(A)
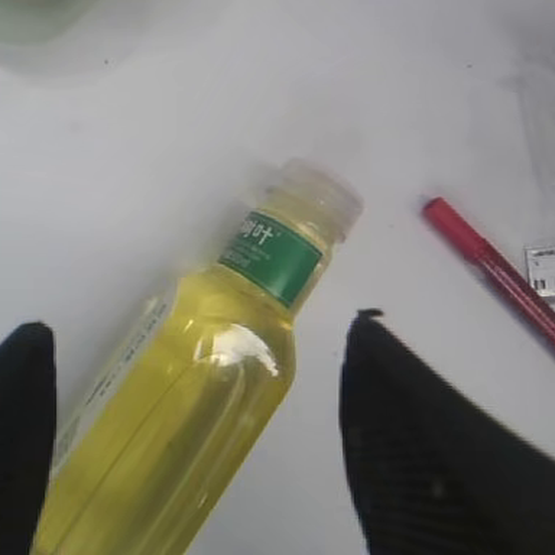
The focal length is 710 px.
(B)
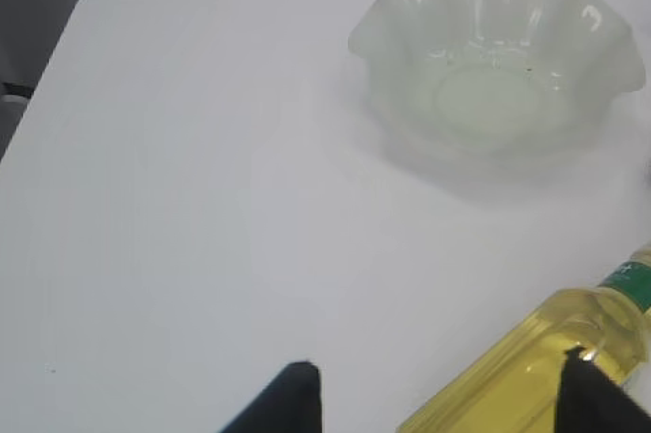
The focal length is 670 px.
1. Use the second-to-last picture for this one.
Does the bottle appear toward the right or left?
left
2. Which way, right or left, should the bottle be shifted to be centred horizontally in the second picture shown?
left
